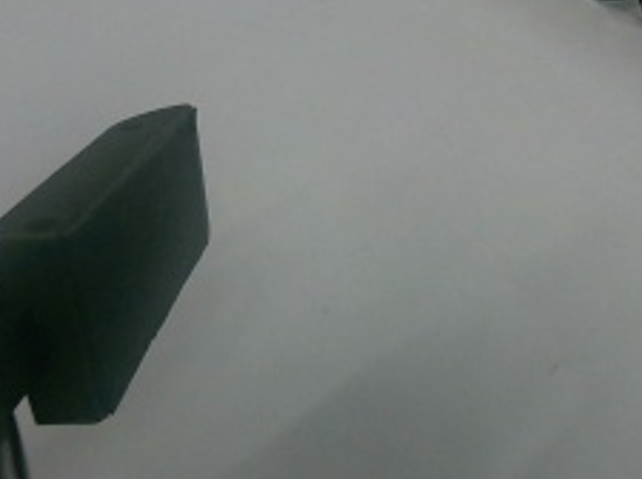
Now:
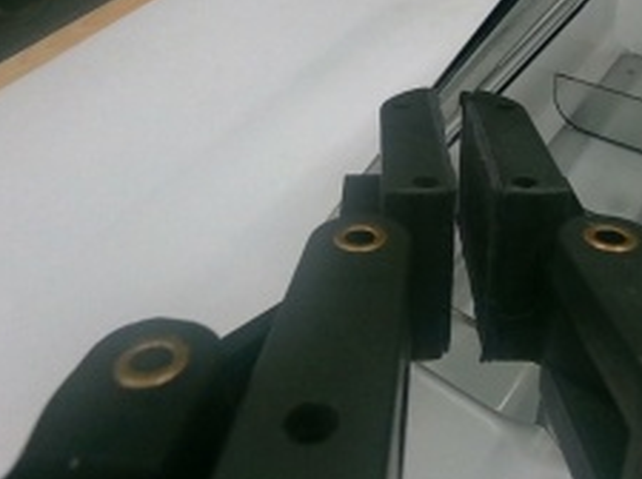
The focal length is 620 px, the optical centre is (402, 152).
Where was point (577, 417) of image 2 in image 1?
on the gripper
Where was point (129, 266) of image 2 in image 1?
out of view
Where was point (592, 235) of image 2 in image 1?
on the gripper
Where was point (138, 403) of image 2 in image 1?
on the gripper
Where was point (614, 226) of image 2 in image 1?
on the gripper
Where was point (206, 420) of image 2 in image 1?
on the gripper
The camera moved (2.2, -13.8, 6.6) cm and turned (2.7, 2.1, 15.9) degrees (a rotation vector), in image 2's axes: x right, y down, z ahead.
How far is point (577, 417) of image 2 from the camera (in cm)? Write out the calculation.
Same point in image 1: it moves with the camera, so can't triangulate
Depth by eye ≈ 7.2 cm
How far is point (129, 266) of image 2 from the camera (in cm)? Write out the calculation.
Same point in image 1: out of view, so can't triangulate
Depth by eye ≈ 23.2 cm
